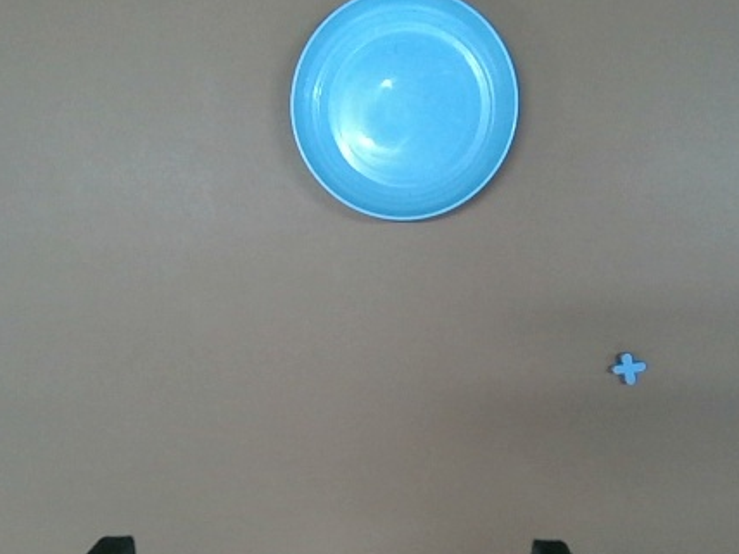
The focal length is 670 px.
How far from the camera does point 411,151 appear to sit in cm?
61.7

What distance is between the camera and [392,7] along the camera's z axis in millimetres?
601

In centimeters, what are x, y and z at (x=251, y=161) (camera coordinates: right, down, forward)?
(-11.0, -10.7, 63.1)

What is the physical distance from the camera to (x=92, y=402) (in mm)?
654

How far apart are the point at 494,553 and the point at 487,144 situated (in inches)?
15.54

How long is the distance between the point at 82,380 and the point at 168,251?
157mm

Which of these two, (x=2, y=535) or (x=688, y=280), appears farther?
(x=2, y=535)

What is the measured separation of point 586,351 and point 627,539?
194mm

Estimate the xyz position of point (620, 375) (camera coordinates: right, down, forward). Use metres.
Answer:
(0.238, 0.093, 0.626)

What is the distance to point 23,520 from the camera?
66.7 cm

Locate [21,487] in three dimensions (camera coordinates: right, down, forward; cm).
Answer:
(-35.3, 21.4, 66.4)

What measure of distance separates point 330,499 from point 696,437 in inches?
14.16

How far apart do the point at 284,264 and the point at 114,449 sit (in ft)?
0.830

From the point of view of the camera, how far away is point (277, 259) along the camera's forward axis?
0.636 metres

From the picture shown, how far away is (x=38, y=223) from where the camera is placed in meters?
0.645

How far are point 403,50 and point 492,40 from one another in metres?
0.079

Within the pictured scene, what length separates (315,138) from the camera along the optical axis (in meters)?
0.614

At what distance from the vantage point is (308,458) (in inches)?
25.49

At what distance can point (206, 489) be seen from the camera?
0.655m
